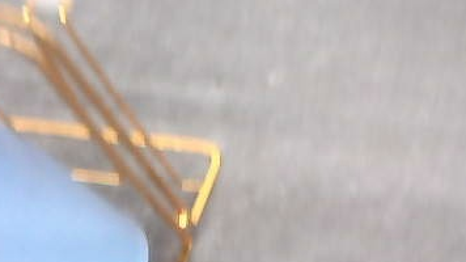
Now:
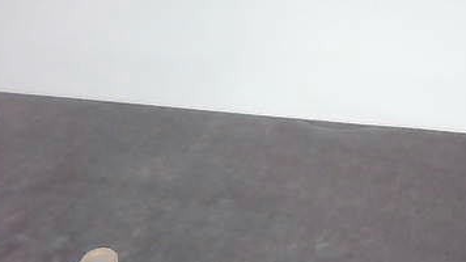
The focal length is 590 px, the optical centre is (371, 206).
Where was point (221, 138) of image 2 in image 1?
out of view
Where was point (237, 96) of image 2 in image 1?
out of view
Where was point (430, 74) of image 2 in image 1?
out of view
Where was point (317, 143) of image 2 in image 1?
out of view
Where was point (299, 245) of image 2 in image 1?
out of view
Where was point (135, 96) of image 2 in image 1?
out of view
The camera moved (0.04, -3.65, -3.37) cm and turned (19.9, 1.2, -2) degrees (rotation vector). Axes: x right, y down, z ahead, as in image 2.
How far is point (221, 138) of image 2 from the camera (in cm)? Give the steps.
Same point in image 1: out of view, so can't triangulate
Depth by eye ≈ 64.5 cm
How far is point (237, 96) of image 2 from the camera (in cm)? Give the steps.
Same point in image 1: out of view, so can't triangulate
Depth by eye ≈ 67.9 cm
